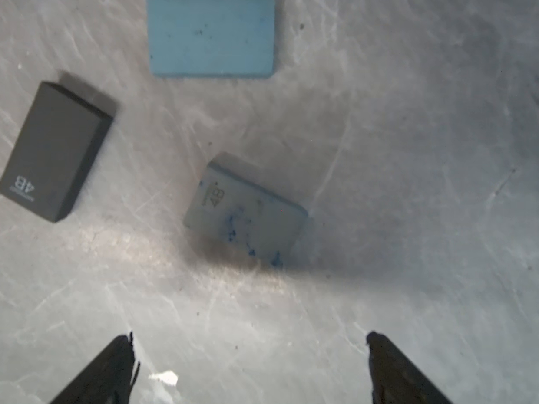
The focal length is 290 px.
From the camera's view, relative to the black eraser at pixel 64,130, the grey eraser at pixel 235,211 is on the right.
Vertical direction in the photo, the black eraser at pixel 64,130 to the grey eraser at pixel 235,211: down.
